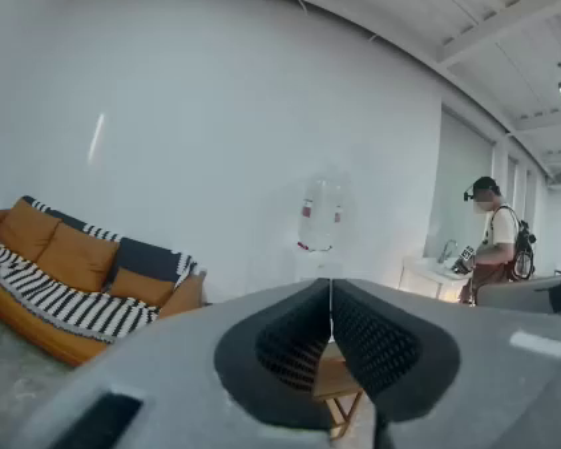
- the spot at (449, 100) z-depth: 147 centimeters
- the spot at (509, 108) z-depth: 131 centimeters
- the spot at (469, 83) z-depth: 124 centimeters
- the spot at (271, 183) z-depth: 133 centimeters
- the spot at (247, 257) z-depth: 138 centimeters
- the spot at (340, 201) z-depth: 116 centimeters
